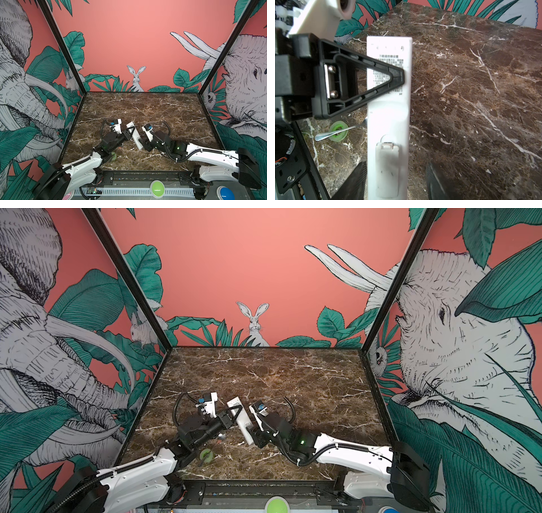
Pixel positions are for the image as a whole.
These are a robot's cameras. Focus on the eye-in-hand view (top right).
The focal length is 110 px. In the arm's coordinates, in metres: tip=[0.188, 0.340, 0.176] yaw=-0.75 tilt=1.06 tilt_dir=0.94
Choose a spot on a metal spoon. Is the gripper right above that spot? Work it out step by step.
Metal spoon: at (347, 128)
Spot straight below the gripper: (400, 170)
Gap right in the picture ≈ -0.155 m
Gap up in the picture ≈ 0.102 m
Picture right, in the arm's axes = (cos(yaw), sin(yaw)) = (cos(-0.75), sin(-0.75)) = (0.732, -0.682)
Picture up, in the arm's axes = (-sin(yaw), cos(yaw)) = (0.682, 0.732)
Move = gap right × picture right + gap up × picture up = -0.155 × (0.732, -0.682) + 0.102 × (0.682, 0.732) = (-0.044, 0.180) m
Goal = tip + move = (0.188, 0.340) + (-0.044, 0.180) = (0.144, 0.520) m
Length of the move = √((-0.044)² + 0.180²) = 0.185 m
Lined up (within 0.02 m)? 0.185 ≥ 0.02, so no
